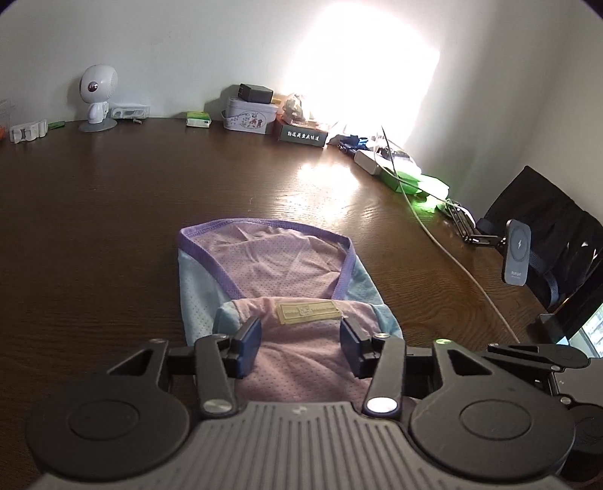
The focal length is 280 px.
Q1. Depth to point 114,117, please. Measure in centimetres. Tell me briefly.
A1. 43.7 centimeters, roughly.

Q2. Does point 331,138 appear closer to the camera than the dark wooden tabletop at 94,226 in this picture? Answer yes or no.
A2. No

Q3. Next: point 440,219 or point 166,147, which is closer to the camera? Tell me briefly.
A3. Point 166,147.

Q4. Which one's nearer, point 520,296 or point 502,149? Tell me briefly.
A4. Looks like point 520,296.

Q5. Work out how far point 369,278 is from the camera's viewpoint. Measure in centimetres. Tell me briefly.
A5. Looks like 27.0 centimeters.

